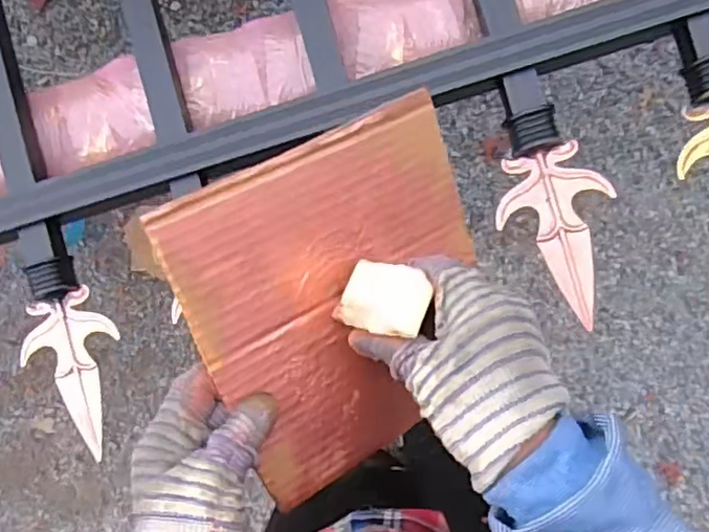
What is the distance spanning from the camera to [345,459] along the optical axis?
371 millimetres

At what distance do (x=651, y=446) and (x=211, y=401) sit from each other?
0.97 meters

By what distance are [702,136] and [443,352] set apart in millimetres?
317

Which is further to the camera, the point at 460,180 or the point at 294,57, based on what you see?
the point at 460,180

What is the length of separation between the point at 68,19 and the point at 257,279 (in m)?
1.08

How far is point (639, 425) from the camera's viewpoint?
3.574 feet

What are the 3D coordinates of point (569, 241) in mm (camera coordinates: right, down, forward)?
(161, -18, 501)

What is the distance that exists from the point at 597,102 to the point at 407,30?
0.69 meters

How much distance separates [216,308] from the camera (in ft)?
1.06

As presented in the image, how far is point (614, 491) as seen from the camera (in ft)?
0.88

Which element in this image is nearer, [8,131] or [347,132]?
[347,132]

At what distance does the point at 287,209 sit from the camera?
1.117 feet

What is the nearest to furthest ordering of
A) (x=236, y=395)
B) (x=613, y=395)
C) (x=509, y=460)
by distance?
(x=509, y=460)
(x=236, y=395)
(x=613, y=395)

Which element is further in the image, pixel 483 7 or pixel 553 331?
pixel 553 331

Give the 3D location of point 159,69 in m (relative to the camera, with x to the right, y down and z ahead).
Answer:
(-0.157, -0.158, 0.525)

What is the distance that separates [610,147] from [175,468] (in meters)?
1.00

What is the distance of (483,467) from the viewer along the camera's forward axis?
28.5 centimetres

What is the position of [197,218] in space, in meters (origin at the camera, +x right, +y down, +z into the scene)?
(-0.077, -0.023, 0.316)

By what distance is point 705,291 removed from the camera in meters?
1.09

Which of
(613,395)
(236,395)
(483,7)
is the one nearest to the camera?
(236,395)

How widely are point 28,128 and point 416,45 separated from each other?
32.9cm

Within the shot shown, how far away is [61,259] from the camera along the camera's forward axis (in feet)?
1.73

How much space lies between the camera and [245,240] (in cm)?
33.0
